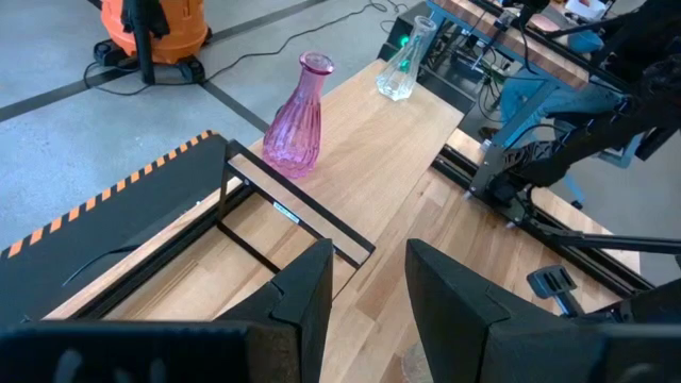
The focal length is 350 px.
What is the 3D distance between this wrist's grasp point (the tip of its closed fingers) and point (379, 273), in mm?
462

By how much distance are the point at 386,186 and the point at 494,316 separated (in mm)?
411

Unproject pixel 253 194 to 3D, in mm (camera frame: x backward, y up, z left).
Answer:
(-570, 1, 147)

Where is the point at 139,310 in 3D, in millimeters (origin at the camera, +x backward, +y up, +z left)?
(-419, -142, 249)

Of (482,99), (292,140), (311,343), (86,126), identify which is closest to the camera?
(311,343)

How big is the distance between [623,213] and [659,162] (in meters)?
1.179

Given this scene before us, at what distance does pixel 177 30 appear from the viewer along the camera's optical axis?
5.715 feet

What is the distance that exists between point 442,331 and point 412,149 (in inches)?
18.69

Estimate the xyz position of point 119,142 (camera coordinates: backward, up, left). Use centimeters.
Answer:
(-153.3, 23.6, 100.0)

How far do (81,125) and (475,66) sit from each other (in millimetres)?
2644

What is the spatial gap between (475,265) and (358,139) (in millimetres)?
328

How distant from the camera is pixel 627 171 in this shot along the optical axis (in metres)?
2.784

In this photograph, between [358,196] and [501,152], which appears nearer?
[358,196]

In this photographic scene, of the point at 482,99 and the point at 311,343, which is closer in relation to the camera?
the point at 311,343

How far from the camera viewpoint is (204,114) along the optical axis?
179.7 cm

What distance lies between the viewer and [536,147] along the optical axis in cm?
65.1

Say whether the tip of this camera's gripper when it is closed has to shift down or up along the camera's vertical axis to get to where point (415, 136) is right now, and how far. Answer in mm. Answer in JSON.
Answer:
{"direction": "up", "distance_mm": 112}

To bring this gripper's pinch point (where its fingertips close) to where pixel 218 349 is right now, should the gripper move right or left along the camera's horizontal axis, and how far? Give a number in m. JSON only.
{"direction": "left", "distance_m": 0.023}

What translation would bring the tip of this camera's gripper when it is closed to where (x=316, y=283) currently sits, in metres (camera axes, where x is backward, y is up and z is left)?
(0.035, 0.000, 0.016)

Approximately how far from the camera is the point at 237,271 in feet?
1.593

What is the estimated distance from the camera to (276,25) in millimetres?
2547

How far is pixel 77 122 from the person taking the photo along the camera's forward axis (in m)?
1.522

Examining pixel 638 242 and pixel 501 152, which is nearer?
pixel 638 242

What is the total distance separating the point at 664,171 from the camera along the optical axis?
117.67 inches

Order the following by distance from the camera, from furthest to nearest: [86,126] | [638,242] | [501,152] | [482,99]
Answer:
[482,99] > [86,126] > [501,152] > [638,242]

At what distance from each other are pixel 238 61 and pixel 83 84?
841 millimetres

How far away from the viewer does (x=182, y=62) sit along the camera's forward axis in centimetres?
185.9
